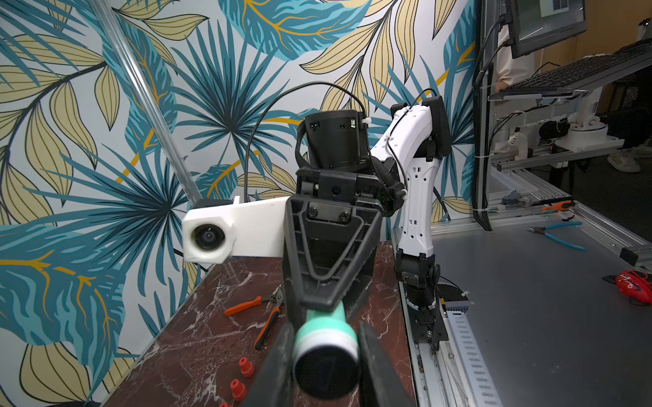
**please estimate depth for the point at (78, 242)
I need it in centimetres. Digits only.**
57.2

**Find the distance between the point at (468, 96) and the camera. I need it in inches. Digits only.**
25.4

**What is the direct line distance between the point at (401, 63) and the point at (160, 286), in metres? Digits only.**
0.982

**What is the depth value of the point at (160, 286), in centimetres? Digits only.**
75.1

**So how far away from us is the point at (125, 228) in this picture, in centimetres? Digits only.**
68.1

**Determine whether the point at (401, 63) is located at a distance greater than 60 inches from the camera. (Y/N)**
N

